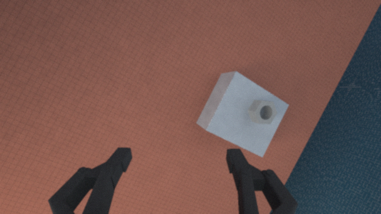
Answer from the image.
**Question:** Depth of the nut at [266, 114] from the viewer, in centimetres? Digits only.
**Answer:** 29.1

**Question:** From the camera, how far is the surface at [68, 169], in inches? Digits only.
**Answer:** 11.2

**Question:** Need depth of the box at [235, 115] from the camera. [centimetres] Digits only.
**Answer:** 28.6

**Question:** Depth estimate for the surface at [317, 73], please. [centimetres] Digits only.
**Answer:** 39.3

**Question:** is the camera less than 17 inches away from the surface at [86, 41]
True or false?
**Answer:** true

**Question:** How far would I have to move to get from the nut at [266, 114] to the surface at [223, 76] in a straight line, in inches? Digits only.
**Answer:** 4.0

